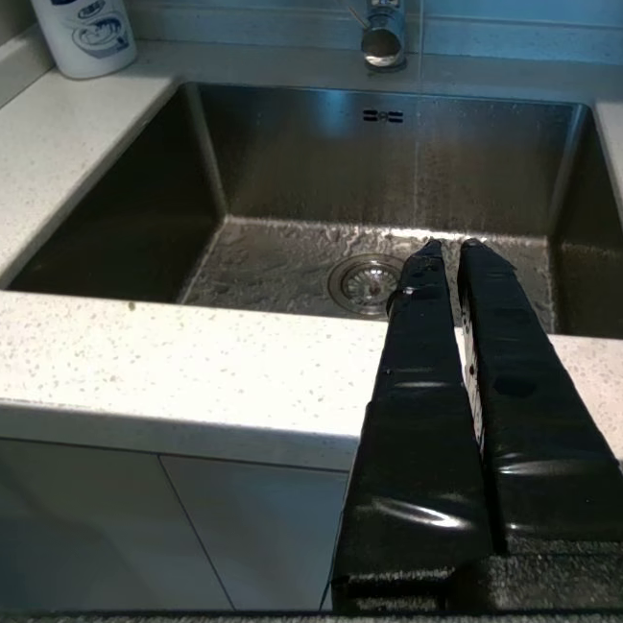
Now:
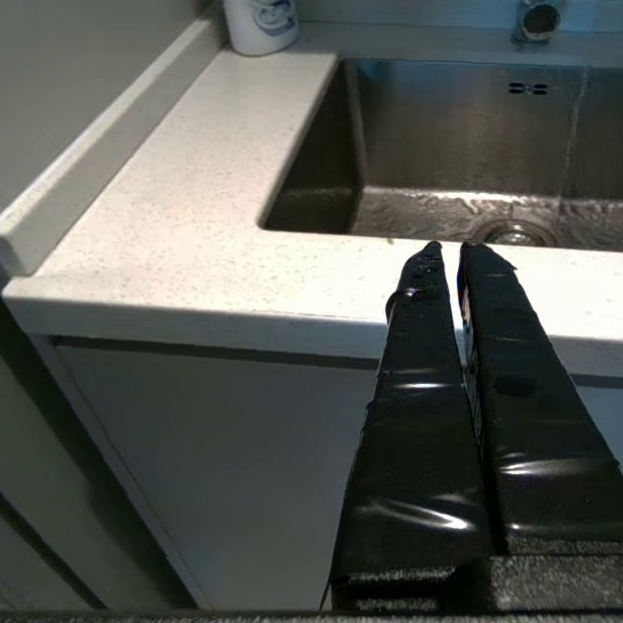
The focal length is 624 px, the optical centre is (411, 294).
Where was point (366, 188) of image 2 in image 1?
[225, 218]
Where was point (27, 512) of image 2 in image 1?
out of view
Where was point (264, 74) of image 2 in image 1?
[84, 100]
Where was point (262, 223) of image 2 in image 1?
[4, 280]
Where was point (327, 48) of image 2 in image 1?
[164, 71]
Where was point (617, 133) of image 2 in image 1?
[483, 165]
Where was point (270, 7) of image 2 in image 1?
[91, 27]
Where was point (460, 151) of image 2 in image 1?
[320, 180]
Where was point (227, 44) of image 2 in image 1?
[54, 66]
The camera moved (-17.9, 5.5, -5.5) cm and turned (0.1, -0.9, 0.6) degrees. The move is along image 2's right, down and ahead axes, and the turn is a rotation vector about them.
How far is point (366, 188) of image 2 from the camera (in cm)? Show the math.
In image 1: (225, 218)
Lens distortion: small
Corrected for the turn = (225, 218) rotated by (-0.1, 0.9, -0.6) degrees = (235, 221)
Shift in x = 235 - 366 = -131 px
Pixels from centre = 235 - 411 = -176 px
Depth = (focal length * move right - pixels from centre * move ahead) / shift = (624 * (-17.9) - (-176) * (-5.5)) / (-131) = (-11169.6 - 968) / (-131) = -12137.6 / (-131) = 92.7 cm
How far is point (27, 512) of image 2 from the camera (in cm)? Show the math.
In image 1: out of view, so can't triangulate
Depth ~ 64.2 cm
